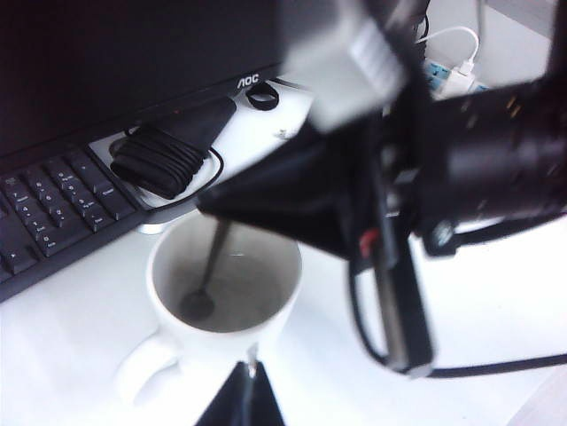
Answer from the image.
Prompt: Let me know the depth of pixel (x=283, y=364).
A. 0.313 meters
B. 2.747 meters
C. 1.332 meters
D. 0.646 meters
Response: A. 0.313 meters

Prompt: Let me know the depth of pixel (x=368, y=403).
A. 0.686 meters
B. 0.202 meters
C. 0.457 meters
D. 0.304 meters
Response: D. 0.304 meters

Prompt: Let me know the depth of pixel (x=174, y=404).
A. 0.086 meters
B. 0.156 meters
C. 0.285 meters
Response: C. 0.285 meters

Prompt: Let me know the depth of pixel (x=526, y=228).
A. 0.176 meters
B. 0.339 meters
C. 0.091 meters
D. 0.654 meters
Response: A. 0.176 meters

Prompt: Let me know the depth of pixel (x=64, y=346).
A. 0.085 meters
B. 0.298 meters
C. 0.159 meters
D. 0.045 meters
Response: B. 0.298 meters

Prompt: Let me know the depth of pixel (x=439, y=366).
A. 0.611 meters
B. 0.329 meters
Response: B. 0.329 meters

